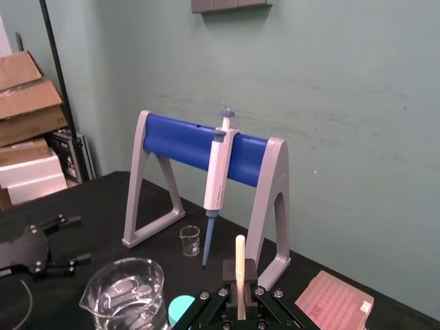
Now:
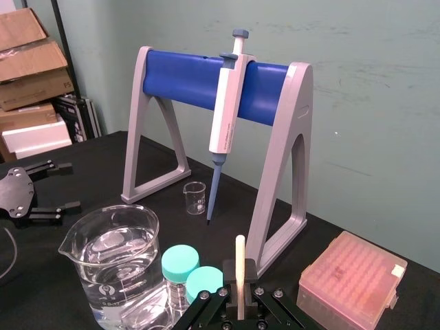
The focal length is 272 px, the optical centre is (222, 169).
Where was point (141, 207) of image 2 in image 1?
[149, 261]
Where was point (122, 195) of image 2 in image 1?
[123, 240]
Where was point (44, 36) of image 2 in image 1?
[39, 76]
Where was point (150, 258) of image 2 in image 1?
[156, 305]
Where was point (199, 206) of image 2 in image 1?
[194, 248]
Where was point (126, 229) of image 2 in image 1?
[134, 278]
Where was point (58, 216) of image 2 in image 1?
[71, 268]
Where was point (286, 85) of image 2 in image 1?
[266, 156]
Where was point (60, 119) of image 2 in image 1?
[53, 154]
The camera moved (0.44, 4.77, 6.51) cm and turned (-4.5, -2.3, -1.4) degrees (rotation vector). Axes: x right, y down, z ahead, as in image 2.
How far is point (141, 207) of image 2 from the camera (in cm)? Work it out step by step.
Match in image 1: (149, 261)
Lens distortion: small
With the camera's turn undone = (149, 261) rotated by (4.5, 2.3, 1.4) degrees = (160, 235)
Disparity in y = 235 − 207 = 28 px
Pixels from centre = 235 − 169 = 66 px
Depth = (focal length × move down − pixels from centre × move ahead) ÷ disparity = (272 × 4.77 − 66 × 6.51) ÷ 28 = (1297.44 − 429.66) ÷ 28 = 867.78 ÷ 28 = 31.0 cm
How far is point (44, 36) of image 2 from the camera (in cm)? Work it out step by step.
Match in image 1: (39, 76)
Lens distortion: small
With the camera's turn undone = (39, 76) rotated by (4.5, 2.3, 1.4) degrees = (52, 50)
Disparity in y = 50 − 36 = 14 px
Pixels from centre = 50 − 169 = -119 px
Depth = (focal length × move down − pixels from centre × move ahead) ÷ disparity = (272 × 4.77 − (-119) × 6.51) ÷ 14 = (1297.44 − (-774.69)) ÷ 14 = 2072.13 ÷ 14 = 148.0 cm
